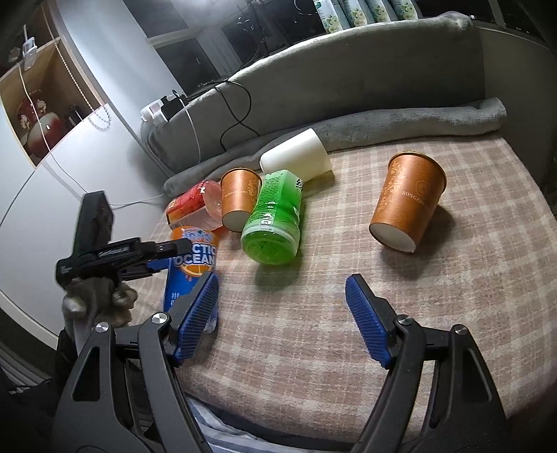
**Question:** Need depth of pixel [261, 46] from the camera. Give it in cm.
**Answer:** 36.4 centimetres

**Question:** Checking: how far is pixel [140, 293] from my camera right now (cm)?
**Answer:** 35.5 centimetres

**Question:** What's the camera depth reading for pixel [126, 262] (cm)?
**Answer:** 18.0 centimetres

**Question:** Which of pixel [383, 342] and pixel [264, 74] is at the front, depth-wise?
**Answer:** pixel [383, 342]

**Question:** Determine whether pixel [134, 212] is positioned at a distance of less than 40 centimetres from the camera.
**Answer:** no

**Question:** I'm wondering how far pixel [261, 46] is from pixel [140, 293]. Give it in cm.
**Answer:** 59.3 centimetres

